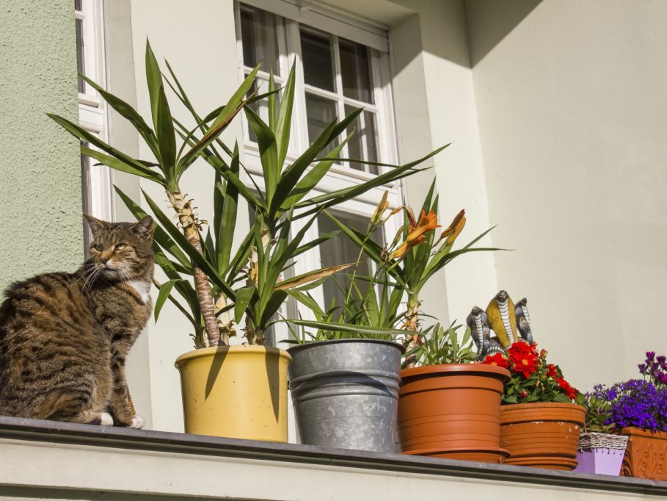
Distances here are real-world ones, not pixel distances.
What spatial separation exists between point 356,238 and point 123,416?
0.92 meters

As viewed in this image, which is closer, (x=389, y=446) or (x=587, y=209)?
(x=389, y=446)

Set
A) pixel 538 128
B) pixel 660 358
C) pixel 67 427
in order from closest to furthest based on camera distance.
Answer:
pixel 67 427
pixel 660 358
pixel 538 128

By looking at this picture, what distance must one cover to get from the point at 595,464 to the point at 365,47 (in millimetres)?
2119

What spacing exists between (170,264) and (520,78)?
227 centimetres

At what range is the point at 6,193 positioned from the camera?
2339mm

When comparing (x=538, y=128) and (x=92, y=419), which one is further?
(x=538, y=128)

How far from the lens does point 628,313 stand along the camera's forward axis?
381cm

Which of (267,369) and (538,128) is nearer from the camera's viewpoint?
(267,369)

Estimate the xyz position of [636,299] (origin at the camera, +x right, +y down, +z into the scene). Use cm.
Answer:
(114, 18, 379)

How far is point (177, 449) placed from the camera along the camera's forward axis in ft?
6.28

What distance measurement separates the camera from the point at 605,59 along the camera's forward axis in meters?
3.99

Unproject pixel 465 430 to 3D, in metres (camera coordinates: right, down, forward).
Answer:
(0.35, 0.47, 2.65)

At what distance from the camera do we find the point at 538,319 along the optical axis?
13.4ft

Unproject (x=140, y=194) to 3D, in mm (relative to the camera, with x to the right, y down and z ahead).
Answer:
(-604, -176, 3135)

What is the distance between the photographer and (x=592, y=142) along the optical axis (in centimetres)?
400

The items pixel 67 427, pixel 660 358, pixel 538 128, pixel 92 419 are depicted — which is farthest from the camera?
pixel 538 128

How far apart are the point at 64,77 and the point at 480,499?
1476 mm

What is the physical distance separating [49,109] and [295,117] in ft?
5.00

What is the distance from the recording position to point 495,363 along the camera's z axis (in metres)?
3.01

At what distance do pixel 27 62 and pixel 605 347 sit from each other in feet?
7.91

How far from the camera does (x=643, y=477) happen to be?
3.09m

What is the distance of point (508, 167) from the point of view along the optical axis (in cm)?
427
